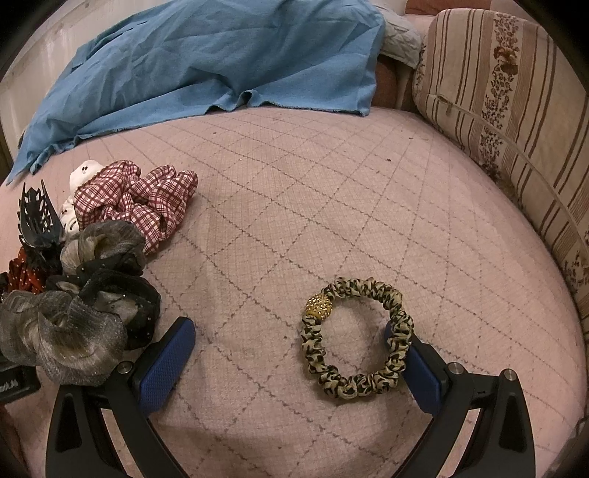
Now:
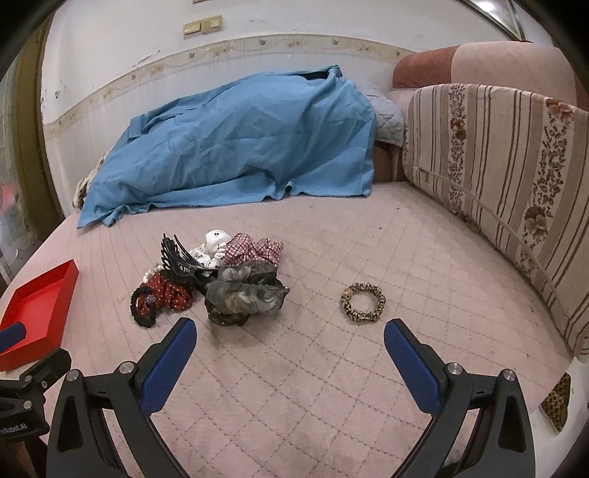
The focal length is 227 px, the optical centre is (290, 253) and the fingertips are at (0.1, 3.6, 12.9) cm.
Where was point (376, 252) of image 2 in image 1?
[386, 202]
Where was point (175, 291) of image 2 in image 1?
[28, 283]
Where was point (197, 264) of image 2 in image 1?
[57, 226]
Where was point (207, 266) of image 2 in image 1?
[67, 233]
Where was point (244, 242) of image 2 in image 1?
[112, 180]
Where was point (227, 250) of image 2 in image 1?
[76, 200]
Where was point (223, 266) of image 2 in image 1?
[78, 232]
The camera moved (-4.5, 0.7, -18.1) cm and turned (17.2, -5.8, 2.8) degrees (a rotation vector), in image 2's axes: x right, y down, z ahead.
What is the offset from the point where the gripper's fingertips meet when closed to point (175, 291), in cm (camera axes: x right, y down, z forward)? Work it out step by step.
In image 1: (28, 283)
Lens distortion: too large to triangulate
Depth by eye ≈ 27.4 cm
Right of the camera ≈ -15.5 cm
Down from the camera ≈ 5.1 cm
Offset = (right, down, depth) - fingertips = (-15.5, 5.1, 27.4) - (0.1, 3.6, 12.9) = (-15.6, 1.5, 14.5) cm
Between the fingers? no
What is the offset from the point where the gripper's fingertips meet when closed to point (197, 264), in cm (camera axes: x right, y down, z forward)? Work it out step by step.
In image 1: (57, 226)
Lens distortion: too large to triangulate
Depth by eye ≈ 30.8 cm
Right of the camera ≈ -13.4 cm
Down from the camera ≈ 1.5 cm
Offset = (right, down, depth) - fingertips = (-13.4, 1.5, 30.8) - (0.1, 3.6, 12.9) = (-13.5, -2.1, 17.9) cm
Between the fingers? no
